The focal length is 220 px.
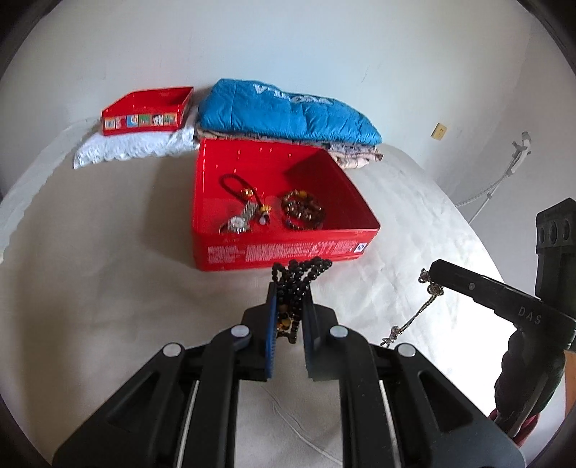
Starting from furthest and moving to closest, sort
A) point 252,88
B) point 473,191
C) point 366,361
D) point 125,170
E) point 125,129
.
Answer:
1. point 473,191
2. point 252,88
3. point 125,129
4. point 125,170
5. point 366,361

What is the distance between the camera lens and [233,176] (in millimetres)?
399

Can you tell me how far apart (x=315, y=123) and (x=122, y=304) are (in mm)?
519

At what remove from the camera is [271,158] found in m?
0.42

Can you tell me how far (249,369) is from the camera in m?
0.07

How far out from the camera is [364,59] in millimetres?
581

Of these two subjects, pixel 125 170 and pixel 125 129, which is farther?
pixel 125 129

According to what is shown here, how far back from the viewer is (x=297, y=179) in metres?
0.45

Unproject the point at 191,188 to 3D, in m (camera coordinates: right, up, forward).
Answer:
(-0.168, 0.084, 0.350)

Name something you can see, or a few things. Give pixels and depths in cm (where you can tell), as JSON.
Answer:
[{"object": "watch", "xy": [239, 221], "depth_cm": 30.7}, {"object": "open red tin", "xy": [288, 248], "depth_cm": 26.6}, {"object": "brown bead bracelet", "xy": [302, 211]}, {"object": "black bead necklace", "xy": [299, 277]}, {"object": "smaller red tin", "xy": [148, 112], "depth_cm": 38.3}, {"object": "red cord charm", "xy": [238, 184]}]

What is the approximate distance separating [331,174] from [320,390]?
364 mm

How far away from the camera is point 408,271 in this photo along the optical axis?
0.35 m

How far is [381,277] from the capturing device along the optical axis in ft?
1.06

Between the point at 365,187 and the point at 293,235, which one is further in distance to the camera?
the point at 365,187

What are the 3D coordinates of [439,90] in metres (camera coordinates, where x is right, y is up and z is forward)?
(0.706, 0.688, 0.686)

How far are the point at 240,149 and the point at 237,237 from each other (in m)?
0.23

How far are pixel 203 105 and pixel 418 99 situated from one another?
2.905 feet

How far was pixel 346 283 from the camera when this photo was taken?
30.0 centimetres
